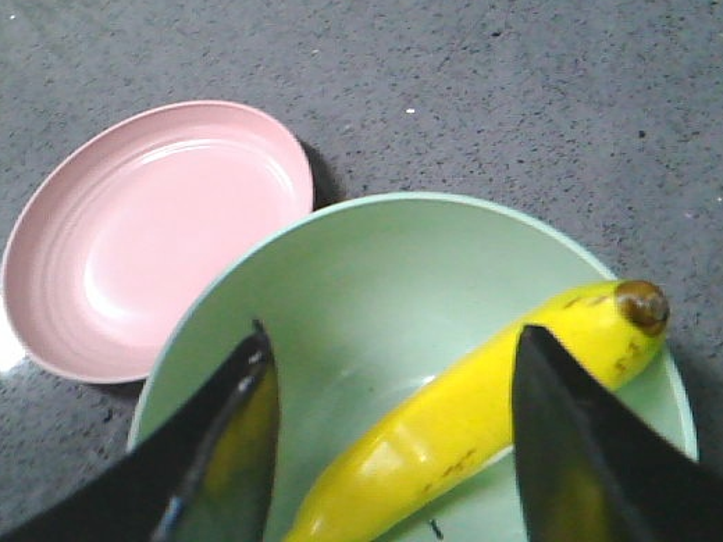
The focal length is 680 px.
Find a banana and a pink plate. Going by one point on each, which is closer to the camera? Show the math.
Banana: at (447, 431), depth ≈ 26.3 cm
Pink plate: at (159, 202), depth ≈ 44.4 cm
Comparison: 26.3 < 44.4
Closer: banana
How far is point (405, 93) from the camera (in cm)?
46.0
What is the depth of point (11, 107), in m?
0.547
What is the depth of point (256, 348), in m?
0.108
